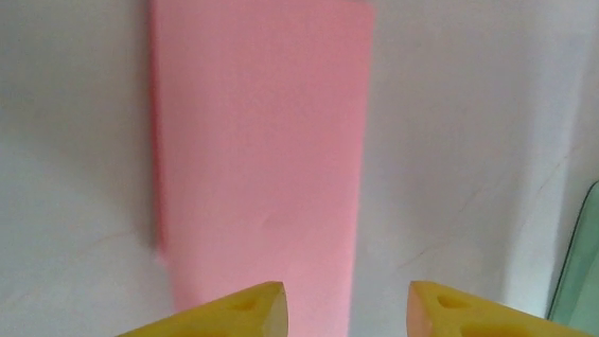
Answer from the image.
**how far is the paper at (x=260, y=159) away from the gripper tips
Answer in inches. Number only.**
3.4

